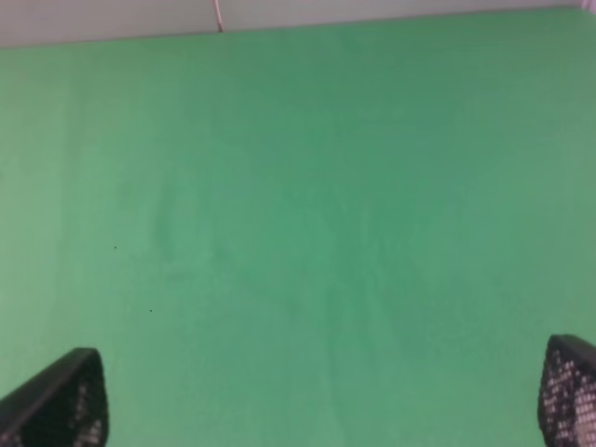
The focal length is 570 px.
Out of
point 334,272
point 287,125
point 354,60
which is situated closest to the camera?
point 334,272

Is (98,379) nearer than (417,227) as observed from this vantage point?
Yes

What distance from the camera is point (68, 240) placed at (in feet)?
1.530

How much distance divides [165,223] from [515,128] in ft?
1.077

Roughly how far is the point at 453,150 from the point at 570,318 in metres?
0.182

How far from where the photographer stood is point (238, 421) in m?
0.361

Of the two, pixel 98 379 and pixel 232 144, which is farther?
pixel 232 144

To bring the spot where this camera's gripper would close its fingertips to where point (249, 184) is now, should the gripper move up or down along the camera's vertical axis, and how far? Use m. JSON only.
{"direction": "up", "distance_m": 0.065}

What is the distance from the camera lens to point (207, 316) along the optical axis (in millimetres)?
413

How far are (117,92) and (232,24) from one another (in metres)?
0.155

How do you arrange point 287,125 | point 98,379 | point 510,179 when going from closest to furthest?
1. point 98,379
2. point 510,179
3. point 287,125

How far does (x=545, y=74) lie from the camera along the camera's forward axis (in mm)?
579

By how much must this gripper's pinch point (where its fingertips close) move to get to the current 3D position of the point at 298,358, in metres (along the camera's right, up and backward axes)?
(-0.004, -0.061, -0.267)

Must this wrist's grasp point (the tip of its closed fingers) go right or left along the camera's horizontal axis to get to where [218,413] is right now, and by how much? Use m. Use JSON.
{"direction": "left", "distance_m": 0.055}

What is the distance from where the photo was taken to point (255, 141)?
0.534 m

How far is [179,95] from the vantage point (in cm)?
58.4

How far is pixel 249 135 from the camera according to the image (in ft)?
1.768

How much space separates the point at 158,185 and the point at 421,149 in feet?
0.779

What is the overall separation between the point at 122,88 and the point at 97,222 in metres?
0.182

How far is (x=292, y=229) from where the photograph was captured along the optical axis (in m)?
0.462

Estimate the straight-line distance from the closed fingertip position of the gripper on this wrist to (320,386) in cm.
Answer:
26.5

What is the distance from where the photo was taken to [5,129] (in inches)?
22.03

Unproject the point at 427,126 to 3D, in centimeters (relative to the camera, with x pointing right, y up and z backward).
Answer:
(12.0, 9.2, -53.6)

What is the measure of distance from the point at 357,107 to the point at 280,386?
29.7 centimetres

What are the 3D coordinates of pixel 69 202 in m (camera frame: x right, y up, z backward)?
(-0.199, 0.019, -0.494)

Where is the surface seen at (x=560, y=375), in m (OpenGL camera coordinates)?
(0.055, -0.032, -0.121)
